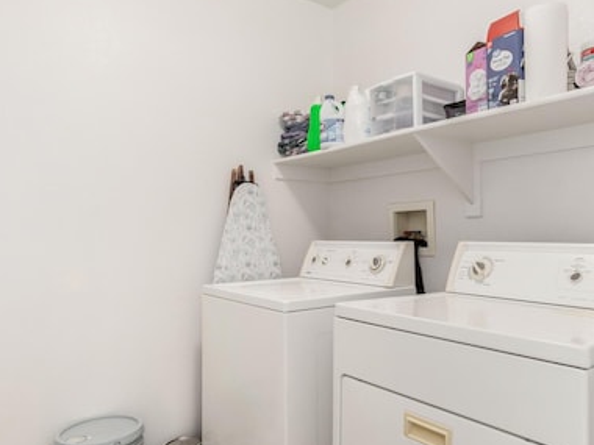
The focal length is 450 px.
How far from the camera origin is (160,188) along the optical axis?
2124mm

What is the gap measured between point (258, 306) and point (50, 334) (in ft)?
2.91

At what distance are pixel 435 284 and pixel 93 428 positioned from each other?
151 centimetres

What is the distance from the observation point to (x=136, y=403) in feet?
6.68

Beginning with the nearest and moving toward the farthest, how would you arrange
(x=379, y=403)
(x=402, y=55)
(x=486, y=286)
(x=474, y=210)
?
(x=379, y=403), (x=486, y=286), (x=474, y=210), (x=402, y=55)

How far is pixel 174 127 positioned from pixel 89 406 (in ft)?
4.11

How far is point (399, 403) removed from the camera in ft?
3.61

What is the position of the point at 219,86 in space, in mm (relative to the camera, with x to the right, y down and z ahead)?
(-375, -680, 2313)

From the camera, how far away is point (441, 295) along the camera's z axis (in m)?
1.49

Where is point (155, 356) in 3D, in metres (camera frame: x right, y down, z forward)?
(-0.62, 0.60, 2.09)

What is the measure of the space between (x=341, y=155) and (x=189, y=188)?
2.42 feet

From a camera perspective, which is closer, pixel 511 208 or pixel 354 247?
pixel 511 208

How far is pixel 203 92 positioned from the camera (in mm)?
2266

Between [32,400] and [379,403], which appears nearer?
[379,403]

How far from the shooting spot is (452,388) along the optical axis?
966mm

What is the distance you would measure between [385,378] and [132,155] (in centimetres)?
150

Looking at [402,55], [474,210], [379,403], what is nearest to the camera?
[379,403]

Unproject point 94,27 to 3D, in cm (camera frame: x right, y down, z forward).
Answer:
(-84, -82, 201)

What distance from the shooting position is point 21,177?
185cm

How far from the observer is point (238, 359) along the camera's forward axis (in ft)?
5.67

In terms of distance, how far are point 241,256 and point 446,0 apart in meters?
1.52

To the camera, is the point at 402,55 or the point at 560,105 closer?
the point at 560,105

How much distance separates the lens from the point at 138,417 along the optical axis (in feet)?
6.66
